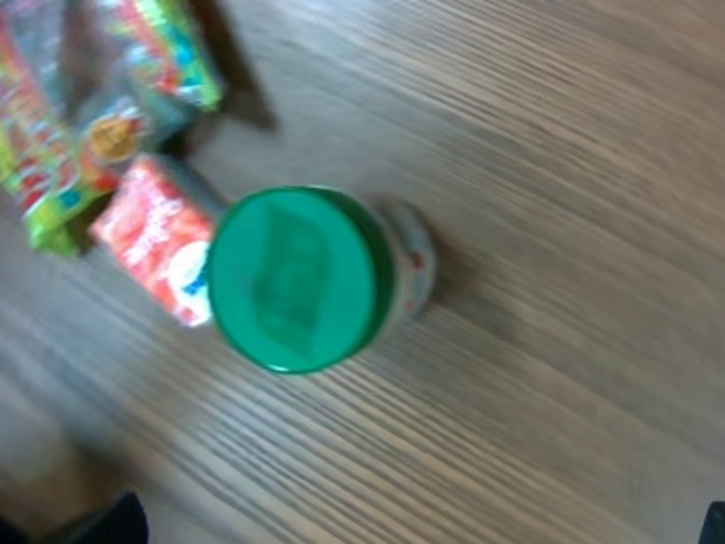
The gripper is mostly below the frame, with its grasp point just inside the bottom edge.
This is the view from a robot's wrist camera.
gripper to the packet at (x=75, y=78) move?? left right up down fwd back
[centimetres] left: 16.6, up: 6.2, forward: 21.9
